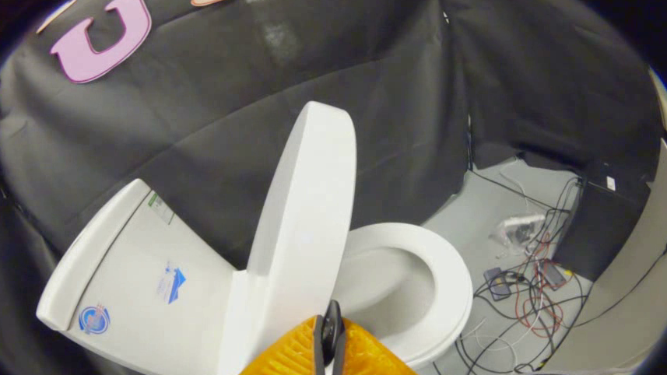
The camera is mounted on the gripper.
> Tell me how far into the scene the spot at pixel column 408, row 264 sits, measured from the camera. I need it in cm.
42.3 centimetres
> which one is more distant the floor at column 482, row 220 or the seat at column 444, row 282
the floor
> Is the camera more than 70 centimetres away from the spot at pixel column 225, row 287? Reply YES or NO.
NO
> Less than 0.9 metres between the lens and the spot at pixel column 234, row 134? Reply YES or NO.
YES
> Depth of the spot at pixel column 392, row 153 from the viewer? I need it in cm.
84.5 centimetres
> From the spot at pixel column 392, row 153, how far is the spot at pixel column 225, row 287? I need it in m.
0.683 metres
